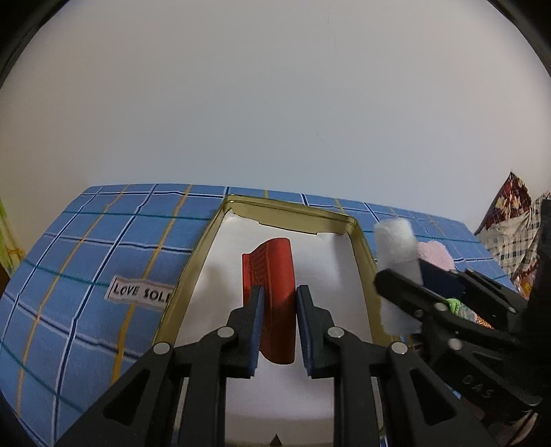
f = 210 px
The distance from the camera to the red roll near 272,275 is ten centimetres.
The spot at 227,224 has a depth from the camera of twenty-eight centimetres.
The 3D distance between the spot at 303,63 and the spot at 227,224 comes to twenty-six centimetres.
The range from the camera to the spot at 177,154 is thirty centimetres.
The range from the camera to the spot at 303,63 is twenty-three centimetres.
